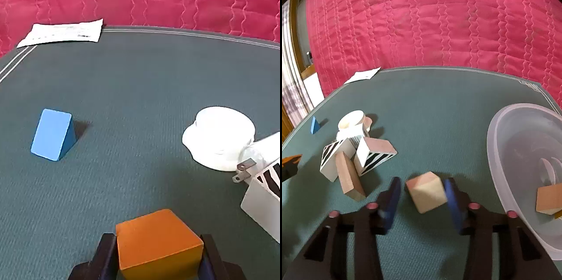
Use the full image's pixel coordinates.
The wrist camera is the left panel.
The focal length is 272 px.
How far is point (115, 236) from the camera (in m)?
0.113
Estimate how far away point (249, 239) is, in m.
0.163
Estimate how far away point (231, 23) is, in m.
0.478
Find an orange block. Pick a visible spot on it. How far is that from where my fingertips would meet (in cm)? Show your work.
Where the fingertips would meet: at (158, 239), depth ≈ 13.1 cm
Orange block: at (158, 259), depth ≈ 9.6 cm
Forward = object depth - fingertip depth = 9.6 - 13.1 = -3.5 cm
Right of the fingertips ≈ 0.0 cm
Down from the fingertips ≈ -0.2 cm
Distance = √(forward² + right² + down²) = √((-3.5)² + 0.0² + (-0.2)²) = 3.5 cm
